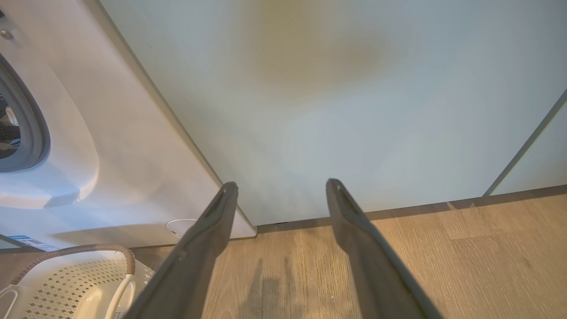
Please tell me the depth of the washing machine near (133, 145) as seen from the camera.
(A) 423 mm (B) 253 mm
B
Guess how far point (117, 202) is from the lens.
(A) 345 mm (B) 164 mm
A
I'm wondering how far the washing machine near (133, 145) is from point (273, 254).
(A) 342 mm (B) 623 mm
A
